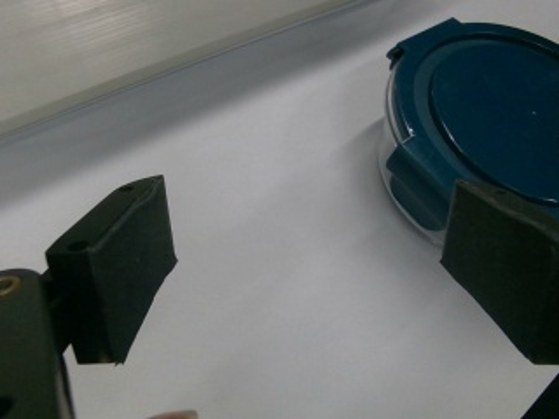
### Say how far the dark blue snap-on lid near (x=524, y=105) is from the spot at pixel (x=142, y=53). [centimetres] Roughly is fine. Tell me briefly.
Just about 24 centimeters.

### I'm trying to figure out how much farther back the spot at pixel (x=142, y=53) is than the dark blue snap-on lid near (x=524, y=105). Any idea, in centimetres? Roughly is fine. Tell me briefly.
That's about 6 centimeters.

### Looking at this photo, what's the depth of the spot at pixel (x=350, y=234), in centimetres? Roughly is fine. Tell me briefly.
Roughly 23 centimeters.

